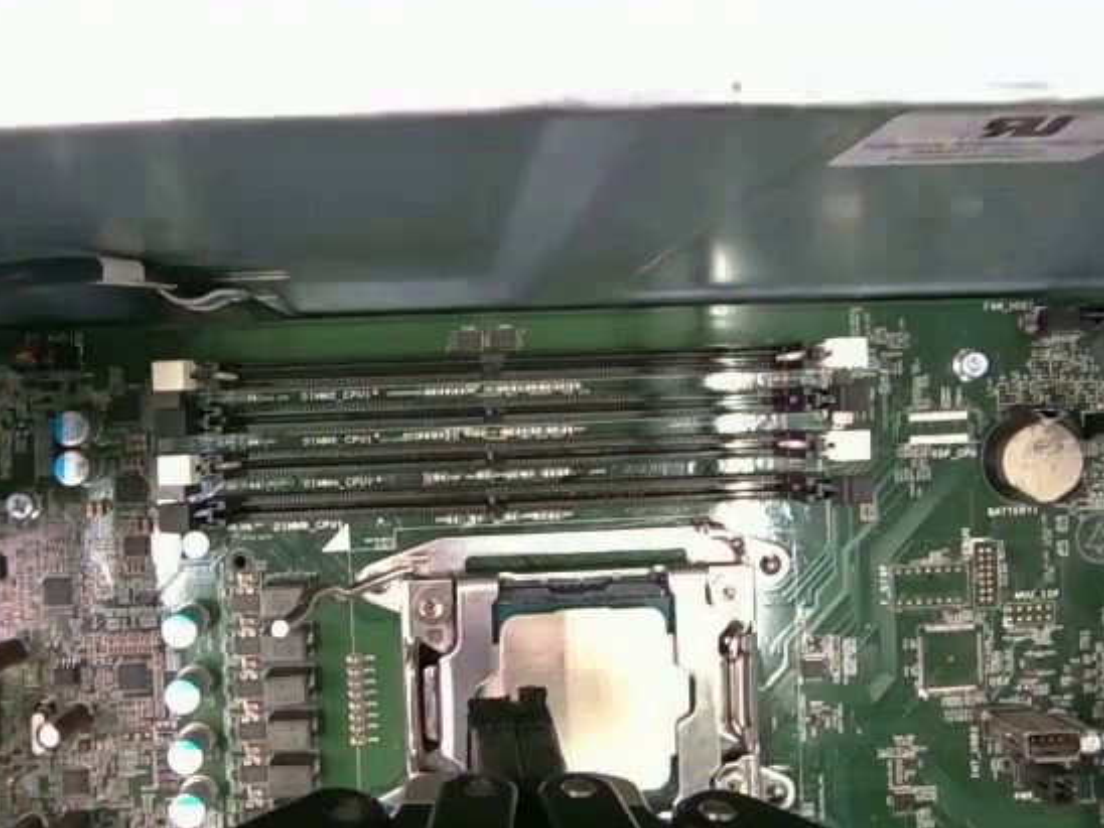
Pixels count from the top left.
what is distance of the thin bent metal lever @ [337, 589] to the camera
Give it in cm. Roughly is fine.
19 centimeters
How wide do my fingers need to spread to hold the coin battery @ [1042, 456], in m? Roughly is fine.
0.02 meters
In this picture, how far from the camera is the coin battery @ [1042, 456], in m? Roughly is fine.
0.19 meters
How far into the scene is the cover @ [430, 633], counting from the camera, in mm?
186 millimeters
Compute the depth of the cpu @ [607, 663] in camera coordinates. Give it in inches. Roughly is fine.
7 inches
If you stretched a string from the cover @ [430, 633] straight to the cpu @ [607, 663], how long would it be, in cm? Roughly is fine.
4 centimeters
